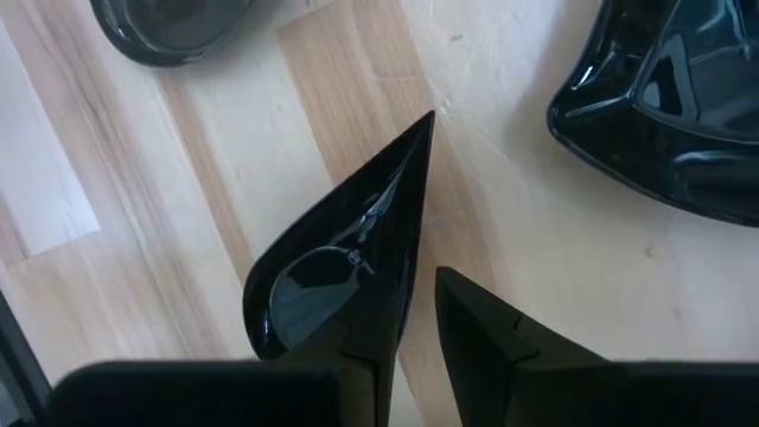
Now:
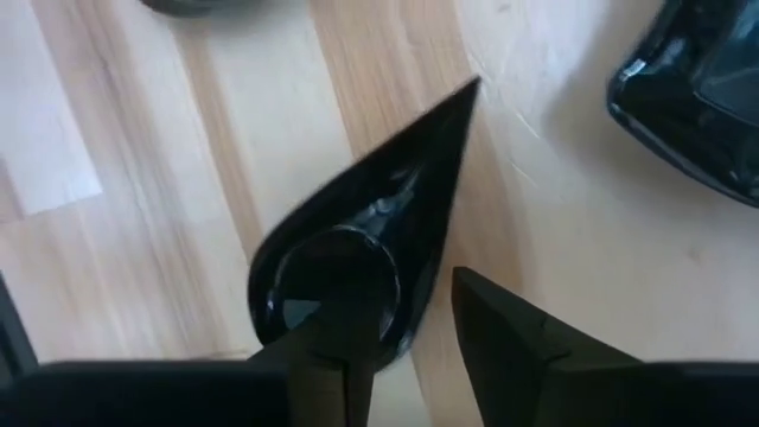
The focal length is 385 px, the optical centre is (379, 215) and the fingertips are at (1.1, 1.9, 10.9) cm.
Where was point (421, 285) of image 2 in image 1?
[401, 293]
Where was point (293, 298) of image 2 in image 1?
[286, 316]
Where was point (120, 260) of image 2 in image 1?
[121, 288]
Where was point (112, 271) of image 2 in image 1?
[114, 297]
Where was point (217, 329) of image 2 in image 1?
[218, 347]
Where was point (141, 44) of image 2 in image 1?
[127, 92]
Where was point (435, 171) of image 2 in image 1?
[406, 193]
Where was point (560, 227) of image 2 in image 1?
[524, 233]
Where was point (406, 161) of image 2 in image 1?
[378, 186]
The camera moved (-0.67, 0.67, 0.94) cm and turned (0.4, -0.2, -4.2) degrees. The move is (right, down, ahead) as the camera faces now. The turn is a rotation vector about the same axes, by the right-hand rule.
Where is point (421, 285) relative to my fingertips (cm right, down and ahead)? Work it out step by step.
Match in image 1: (401, 293)
Lens distortion: small
With the camera's turn undone = (401, 293) rotated by (-0.4, 0.2, 4.2) degrees = (397, 297)
Disparity in x = 397 - 421 = -24 px
Pixels from centre = 397 - 379 = 18 px
Depth = (focal length × move right - pixels from centre × move ahead) / disparity = (385 × (-0.67) - 18 × 0.94) / (-24) = (-257.95 - 16.92) / (-24) = -274.87 / (-24) = 11.5 cm
Right of the camera = (x - centre x) × depth / focal length = (421 - 379) × 11.5 / 385 = 1.3 cm
Down from the camera = (y - centre y) × depth / focal length = (285 - 215) × 11.5 / 385 = 2.1 cm
Offset = (right, down, depth) - fingertips = (1.3, 2.1, 11.5) - (1.1, 1.9, 10.9) = (0.2, 0.2, 0.6) cm
Between the fingers? yes
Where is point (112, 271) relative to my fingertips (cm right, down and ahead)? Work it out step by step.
Match in image 1: (114, 297)
Lens distortion: small
With the camera's turn undone = (114, 297) rotated by (-0.4, 0.2, 4.2) degrees = (110, 280)
Disparity in y = 280 - 271 = 9 px, too small to triangulate
Depth by eye ≈ 14.2 cm
Right of the camera ≈ -10.0 cm
Down from the camera ≈ 2.1 cm
Offset = (right, down, depth) - fingertips = (-10.0, 2.1, 14.2) - (1.1, 1.9, 10.9) = (-11.1, 0.2, 3.3) cm
Between the fingers? no
